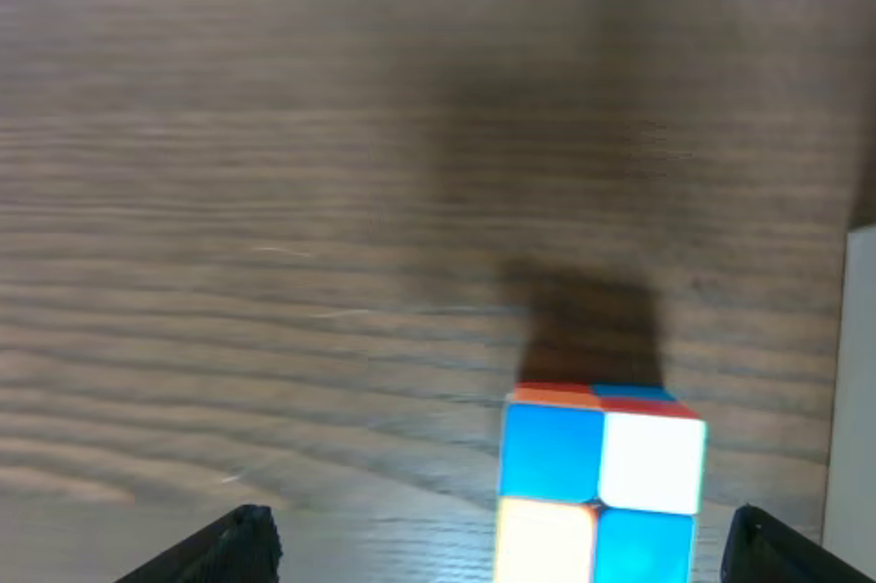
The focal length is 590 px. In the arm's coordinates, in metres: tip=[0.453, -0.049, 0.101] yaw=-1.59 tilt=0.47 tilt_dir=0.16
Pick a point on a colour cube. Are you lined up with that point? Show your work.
Colour cube: at (603, 445)
Spot straight below the gripper: (503, 461)
Gap right in the picture ≈ 0.026 m
Gap up in the picture ≈ 0.005 m
Picture right, in the arm's axes = (cos(yaw), sin(yaw)) = (cos(-1.59), sin(-1.59)) = (-0.019, -1.000)
Picture up, in the arm's axes = (-sin(yaw), cos(yaw)) = (1.000, -0.019)
Move = gap right × picture right + gap up × picture up = 0.026 × (-0.019, -1.000) + 0.005 × (1.000, -0.019) = (0.005, -0.026) m
Goal = tip + move = (0.453, -0.049) + (0.005, -0.026) = (0.458, -0.075) m
Distance to move = √(0.005² + (-0.026)²) = 0.026 m
Lined up (within 0.02 m)? 0.026 ≥ 0.02, so no
